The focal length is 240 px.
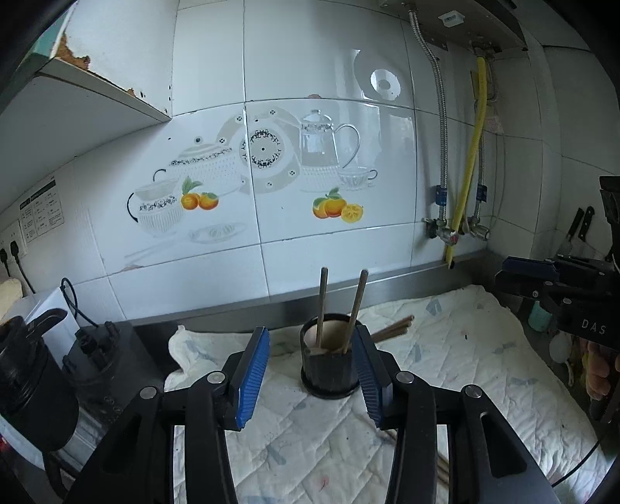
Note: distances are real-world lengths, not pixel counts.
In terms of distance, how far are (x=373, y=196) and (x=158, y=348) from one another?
1.729 feet

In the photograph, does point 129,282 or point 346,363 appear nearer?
point 346,363

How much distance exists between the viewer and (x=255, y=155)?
0.350 m

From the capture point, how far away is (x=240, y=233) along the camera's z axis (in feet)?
1.310

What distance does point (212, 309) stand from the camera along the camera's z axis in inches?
16.92

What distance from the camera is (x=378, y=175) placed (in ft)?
1.380

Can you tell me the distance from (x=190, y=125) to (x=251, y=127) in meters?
0.103

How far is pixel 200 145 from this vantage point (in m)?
0.316

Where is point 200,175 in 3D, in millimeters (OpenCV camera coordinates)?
(-179, -152, 338)

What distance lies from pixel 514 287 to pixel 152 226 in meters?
0.491

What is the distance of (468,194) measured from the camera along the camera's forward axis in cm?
46.3

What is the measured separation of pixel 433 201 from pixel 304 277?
34.0 centimetres

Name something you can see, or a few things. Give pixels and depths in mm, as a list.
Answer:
- black utensil cup (329, 368): 335 mm
- tiled wall (271, 175): 371 mm
- white quilted cloth (457, 361): 392 mm

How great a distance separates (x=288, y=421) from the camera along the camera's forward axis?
0.325 meters

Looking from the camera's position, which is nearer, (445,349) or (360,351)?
(360,351)

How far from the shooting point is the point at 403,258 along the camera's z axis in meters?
0.519

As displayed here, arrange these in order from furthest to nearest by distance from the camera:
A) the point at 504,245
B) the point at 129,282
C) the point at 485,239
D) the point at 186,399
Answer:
the point at 504,245
the point at 485,239
the point at 129,282
the point at 186,399

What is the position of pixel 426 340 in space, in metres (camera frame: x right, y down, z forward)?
(0.250, 0.154, 0.458)
